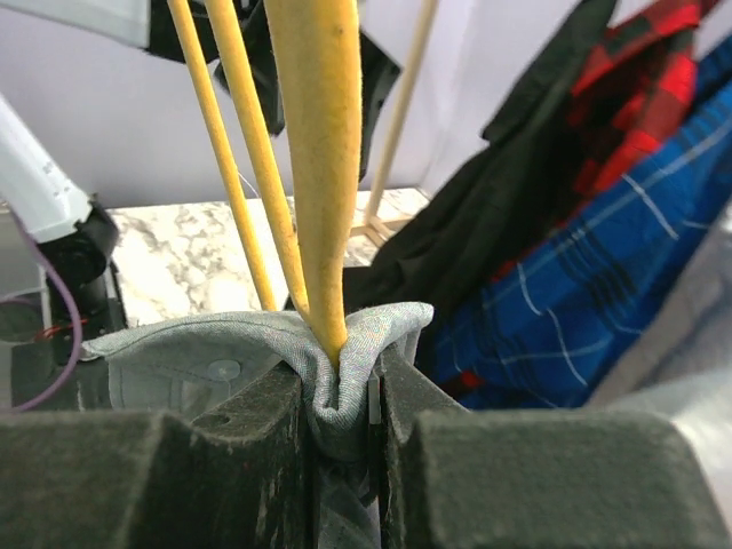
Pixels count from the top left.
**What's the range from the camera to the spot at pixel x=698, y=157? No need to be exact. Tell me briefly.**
0.31 meters or so.

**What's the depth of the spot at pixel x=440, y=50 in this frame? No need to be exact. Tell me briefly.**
The spot at pixel x=440, y=50 sits about 0.96 meters away.

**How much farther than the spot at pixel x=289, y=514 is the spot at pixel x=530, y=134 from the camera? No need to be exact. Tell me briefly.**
It's 0.32 meters deeper.

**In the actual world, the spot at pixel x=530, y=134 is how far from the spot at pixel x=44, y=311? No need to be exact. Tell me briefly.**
The distance is about 0.63 meters.

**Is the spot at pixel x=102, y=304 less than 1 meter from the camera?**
Yes.

